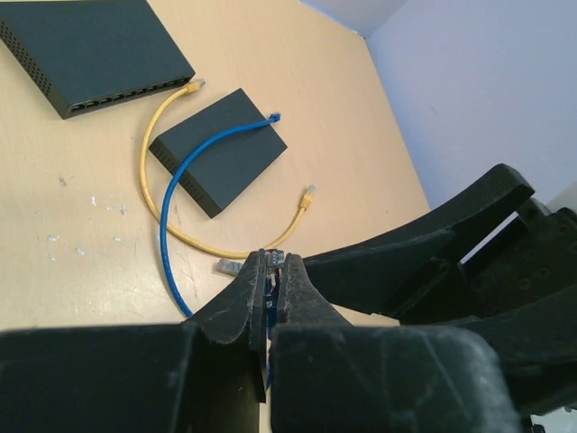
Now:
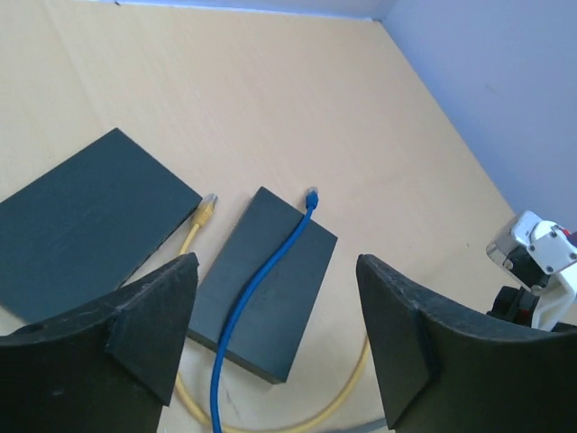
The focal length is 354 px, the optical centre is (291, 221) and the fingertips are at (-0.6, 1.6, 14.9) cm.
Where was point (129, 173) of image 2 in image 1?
[146, 30]
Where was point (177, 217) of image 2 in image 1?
[173, 74]
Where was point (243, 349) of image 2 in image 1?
[198, 176]
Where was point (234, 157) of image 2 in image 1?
[224, 66]
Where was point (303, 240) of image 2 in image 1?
[262, 135]
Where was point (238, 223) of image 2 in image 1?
[217, 101]
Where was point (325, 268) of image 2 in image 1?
[272, 159]
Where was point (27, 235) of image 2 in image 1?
[66, 30]
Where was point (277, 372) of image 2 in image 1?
[218, 202]
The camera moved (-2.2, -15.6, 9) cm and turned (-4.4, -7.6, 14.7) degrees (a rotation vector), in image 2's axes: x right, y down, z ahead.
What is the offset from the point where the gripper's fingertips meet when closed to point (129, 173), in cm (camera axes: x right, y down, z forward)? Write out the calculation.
Same point in image 1: (146, 30)
Lens distortion: small
Corrected for the turn = (146, 30) rotated by (4.4, 7.6, -14.7) degrees = (148, 42)
Parallax in y = 42 - 173 = -131 px
Pixels from centre = 42 - 221 = -179 px
Depth = (focal length · move down - pixels from centre · move ahead) / parallax = (354 · (-15.6) - (-179) · 9) / (-131) = (-5522.4 - (-1611)) / (-131) = -3911.4 / (-131) = 29.9 cm
Right of the camera = (x - centre x) · depth / focal length = (129 - 291) · 29.9 / 354 = -13.7 cm
Down from the camera = (y - centre y) · depth / focal length = (173 - 221) · 29.9 / 354 = -4.1 cm
Offset = (right, down, depth) - fingertips = (-13.7, -4.1, 29.9) - (-0.6, 1.6, 14.9) = (-13.1, -5.7, 15.0) cm
Between the fingers? no
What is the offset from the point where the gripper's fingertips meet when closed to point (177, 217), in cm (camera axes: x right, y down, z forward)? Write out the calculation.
Same point in image 1: (173, 74)
Lens distortion: small
Corrected for the turn = (173, 74) rotated by (4.4, 7.6, -14.7) degrees = (184, 77)
Parallax in y = 77 - 217 = -140 px
Pixels from centre = 77 - 221 = -144 px
Depth = (focal length · move down - pixels from centre · move ahead) / parallax = (354 · (-15.6) - (-144) · 9) / (-140) = (-5522.4 - (-1296)) / (-140) = -4226.4 / (-140) = 30.2 cm
Right of the camera = (x - centre x) · depth / focal length = (177 - 291) · 30.2 / 354 = -9.7 cm
Down from the camera = (y - centre y) · depth / focal length = (217 - 221) · 30.2 / 354 = -0.3 cm
Offset = (right, down, depth) - fingertips = (-9.7, -0.3, 30.2) - (-0.6, 1.6, 14.9) = (-9.1, -1.9, 15.3) cm
Between the fingers? no
